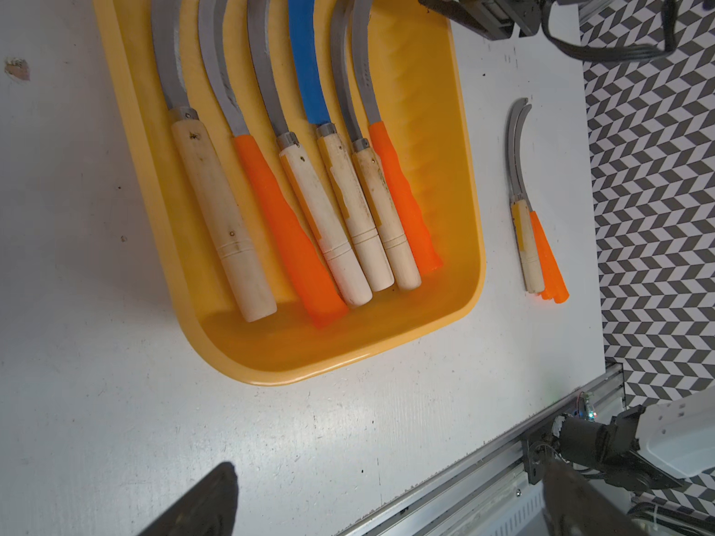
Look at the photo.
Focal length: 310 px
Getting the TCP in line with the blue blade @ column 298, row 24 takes 0.056 m to the left and 0.155 m up.
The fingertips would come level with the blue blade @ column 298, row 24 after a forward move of 0.255 m.
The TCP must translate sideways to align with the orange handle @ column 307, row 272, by 0.045 m to the left.
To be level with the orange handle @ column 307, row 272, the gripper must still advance 0.158 m.
